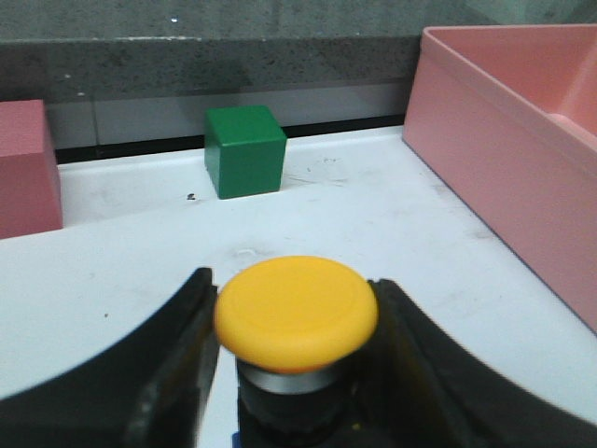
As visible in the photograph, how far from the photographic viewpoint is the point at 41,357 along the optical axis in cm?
23.0

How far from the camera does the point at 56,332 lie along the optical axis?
0.242m

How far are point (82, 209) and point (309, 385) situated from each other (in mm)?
264

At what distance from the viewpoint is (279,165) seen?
0.340 metres

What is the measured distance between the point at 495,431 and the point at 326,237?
0.865 ft

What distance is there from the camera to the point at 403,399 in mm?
90

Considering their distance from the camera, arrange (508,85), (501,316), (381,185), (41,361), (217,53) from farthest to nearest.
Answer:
(508,85), (381,185), (217,53), (501,316), (41,361)

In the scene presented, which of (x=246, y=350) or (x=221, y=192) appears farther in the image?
(x=221, y=192)

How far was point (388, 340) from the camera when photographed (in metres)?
0.100

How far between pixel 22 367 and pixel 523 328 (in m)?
0.280

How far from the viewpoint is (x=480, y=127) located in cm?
33.3

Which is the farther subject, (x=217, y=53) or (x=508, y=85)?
(x=508, y=85)

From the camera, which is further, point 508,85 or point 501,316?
point 508,85

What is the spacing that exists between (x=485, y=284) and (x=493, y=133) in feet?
0.343

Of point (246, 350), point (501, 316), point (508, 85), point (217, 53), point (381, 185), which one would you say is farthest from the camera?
point (508, 85)

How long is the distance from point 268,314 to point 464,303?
226mm

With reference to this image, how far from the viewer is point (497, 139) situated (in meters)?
0.321

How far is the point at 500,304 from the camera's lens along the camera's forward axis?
296 mm

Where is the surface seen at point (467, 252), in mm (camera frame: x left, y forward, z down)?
(-121, 329, 35)

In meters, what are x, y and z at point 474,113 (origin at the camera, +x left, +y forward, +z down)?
(-0.128, 0.337, -0.066)

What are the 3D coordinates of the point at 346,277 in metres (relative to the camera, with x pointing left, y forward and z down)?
(-0.012, 0.114, 0.019)

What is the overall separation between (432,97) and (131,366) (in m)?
0.352

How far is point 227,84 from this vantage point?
0.355 meters
